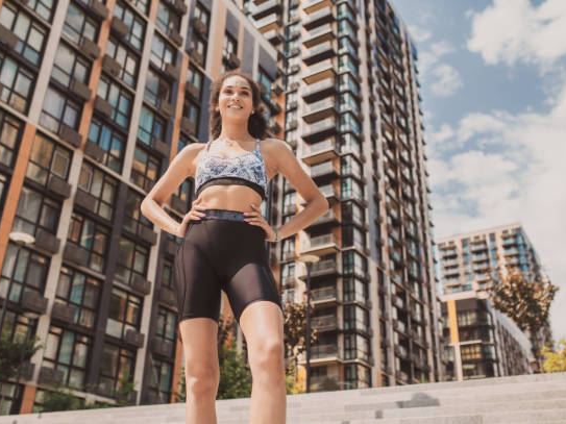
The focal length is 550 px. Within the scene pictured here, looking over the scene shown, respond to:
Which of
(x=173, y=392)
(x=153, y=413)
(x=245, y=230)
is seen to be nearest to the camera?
(x=245, y=230)

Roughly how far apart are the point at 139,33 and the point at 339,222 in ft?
87.5

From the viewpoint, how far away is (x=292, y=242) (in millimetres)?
54440

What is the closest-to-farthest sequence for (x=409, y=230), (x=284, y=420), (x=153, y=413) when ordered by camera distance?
(x=284, y=420) → (x=153, y=413) → (x=409, y=230)

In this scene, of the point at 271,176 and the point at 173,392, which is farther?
the point at 173,392

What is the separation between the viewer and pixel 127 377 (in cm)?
2407

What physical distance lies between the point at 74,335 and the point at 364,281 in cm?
3150

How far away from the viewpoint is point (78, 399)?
21.9 m

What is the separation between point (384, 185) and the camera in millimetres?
61041

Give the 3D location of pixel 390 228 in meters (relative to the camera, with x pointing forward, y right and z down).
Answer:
(59.74, 11.63, 1.81)

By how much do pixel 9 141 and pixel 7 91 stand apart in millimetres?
2341

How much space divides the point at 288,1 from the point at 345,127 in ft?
66.7

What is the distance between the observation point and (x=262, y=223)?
2893 mm

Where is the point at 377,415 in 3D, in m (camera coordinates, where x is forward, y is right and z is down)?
(8.08, 1.39, 2.98)

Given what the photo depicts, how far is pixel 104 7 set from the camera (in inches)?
1196

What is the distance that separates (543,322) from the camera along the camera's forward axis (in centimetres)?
3194

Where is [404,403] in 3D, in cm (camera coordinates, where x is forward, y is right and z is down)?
(839, 186, 292)

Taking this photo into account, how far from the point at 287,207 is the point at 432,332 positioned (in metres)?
24.5

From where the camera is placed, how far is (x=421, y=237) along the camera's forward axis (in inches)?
2745

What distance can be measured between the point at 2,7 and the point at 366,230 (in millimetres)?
37573

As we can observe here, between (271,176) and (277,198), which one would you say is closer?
(271,176)

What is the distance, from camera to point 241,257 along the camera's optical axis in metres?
2.75

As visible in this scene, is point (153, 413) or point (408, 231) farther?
point (408, 231)
